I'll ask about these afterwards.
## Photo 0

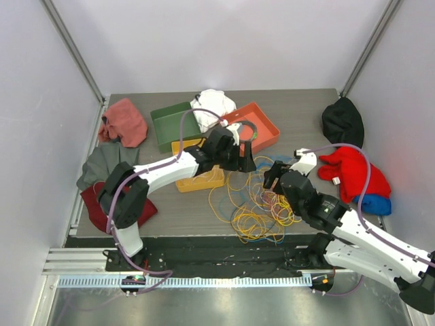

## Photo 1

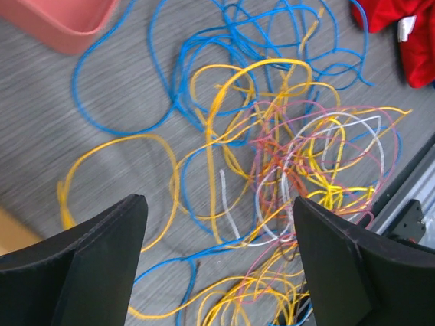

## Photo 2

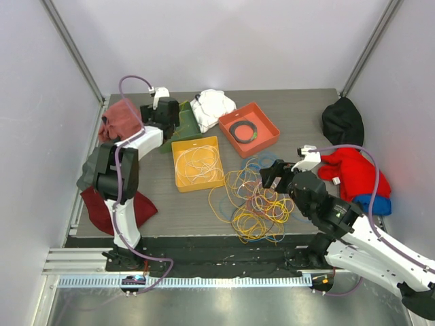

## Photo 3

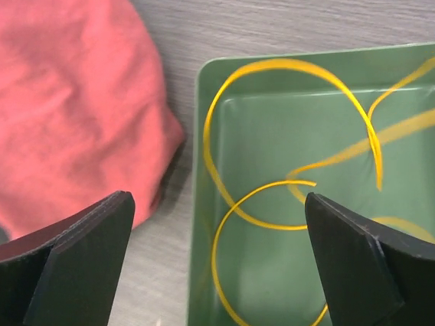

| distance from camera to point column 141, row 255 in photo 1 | 0.239 meters |
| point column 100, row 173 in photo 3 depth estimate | 0.217 meters |
